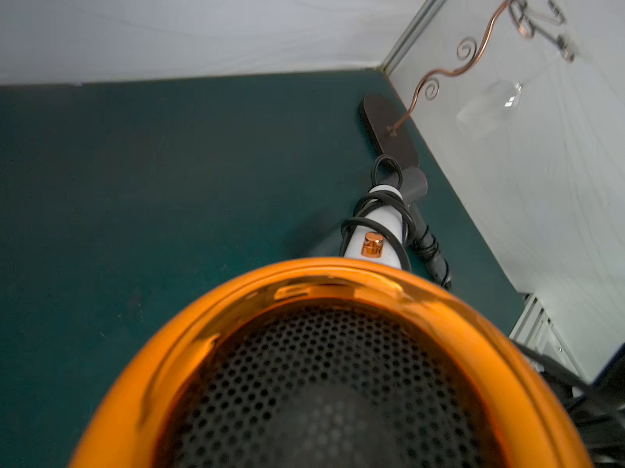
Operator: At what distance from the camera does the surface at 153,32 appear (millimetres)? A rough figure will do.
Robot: around 380 mm
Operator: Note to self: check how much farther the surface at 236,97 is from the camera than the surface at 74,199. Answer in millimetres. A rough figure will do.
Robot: around 151 mm
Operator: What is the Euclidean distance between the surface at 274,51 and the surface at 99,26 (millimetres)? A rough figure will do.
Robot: around 276 mm
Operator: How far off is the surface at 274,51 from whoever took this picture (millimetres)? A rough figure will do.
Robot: around 513 mm
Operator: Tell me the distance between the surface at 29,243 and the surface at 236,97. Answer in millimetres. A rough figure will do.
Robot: around 353 mm
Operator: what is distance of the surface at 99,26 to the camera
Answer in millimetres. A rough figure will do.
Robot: around 342 mm
